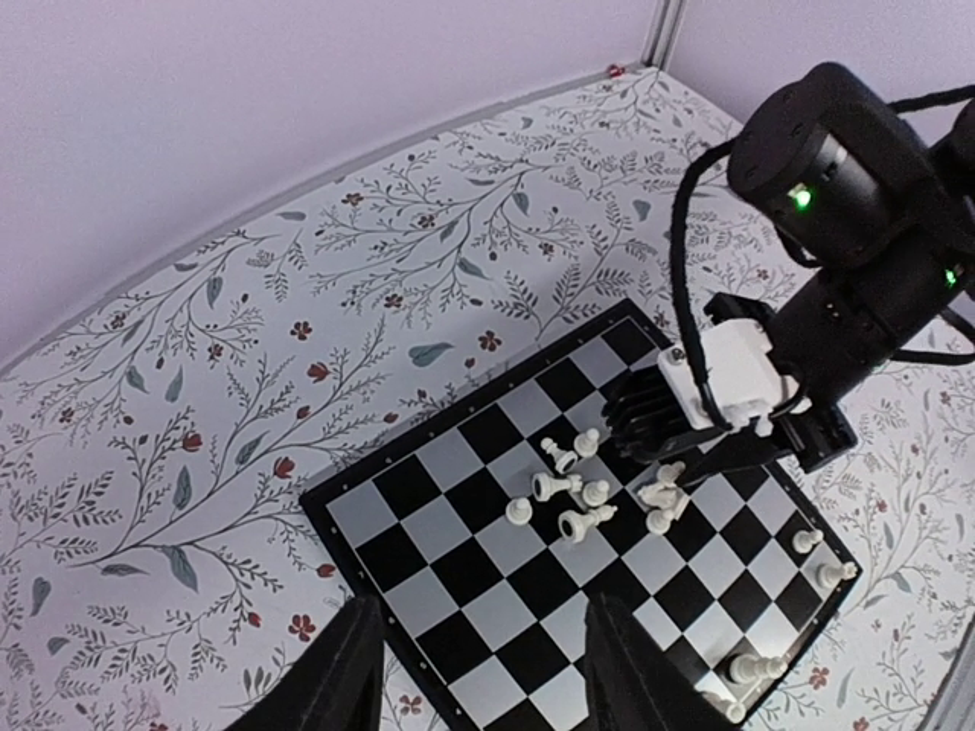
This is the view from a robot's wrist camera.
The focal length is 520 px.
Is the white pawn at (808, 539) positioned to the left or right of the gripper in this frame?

Right

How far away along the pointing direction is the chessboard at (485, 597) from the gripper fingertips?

5.1 inches

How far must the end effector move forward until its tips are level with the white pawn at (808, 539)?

5.9 inches

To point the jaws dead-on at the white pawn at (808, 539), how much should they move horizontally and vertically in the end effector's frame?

Right by 8.7 inches / down by 6.0 inches

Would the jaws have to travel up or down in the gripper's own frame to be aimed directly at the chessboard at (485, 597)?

Down

